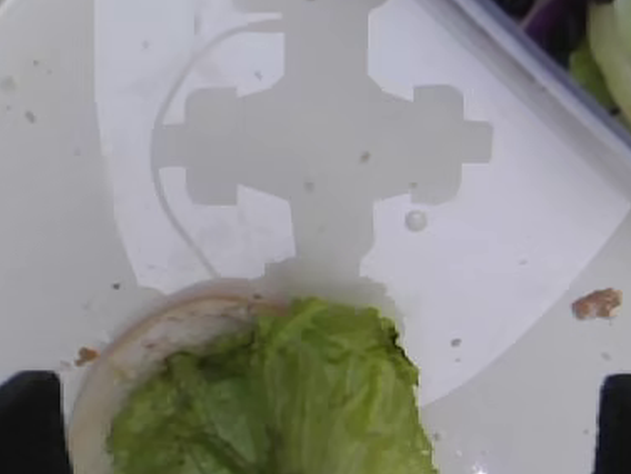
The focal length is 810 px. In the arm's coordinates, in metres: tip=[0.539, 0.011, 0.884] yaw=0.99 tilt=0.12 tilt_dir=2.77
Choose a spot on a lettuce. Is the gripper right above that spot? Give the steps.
Lettuce: at (273, 453)
Where the gripper would land: (339, 229)
Gap right in the image ≈ -0.016 m
Gap up in the image ≈ -0.049 m
Image right, in the arm's axes = (cos(yaw), sin(yaw)) = (cos(0.99), sin(0.99)) = (0.549, 0.836)
Image up, in the arm's axes = (-sin(yaw), cos(yaw)) = (-0.836, 0.549)
Move = gap right * image right + gap up * image up = -0.016 * (0.549, 0.836) + (-0.049) * (-0.836, 0.549) = (0.032, -0.040) m
New position = tip + move = (0.539, 0.011) + (0.032, -0.040) = (0.571, -0.029) m
Length of the move = sqrt(0.032^2 + (-0.040)^2) = 0.051 m
Lined up (within 0.02 m)? 0.051 >= 0.02, so no
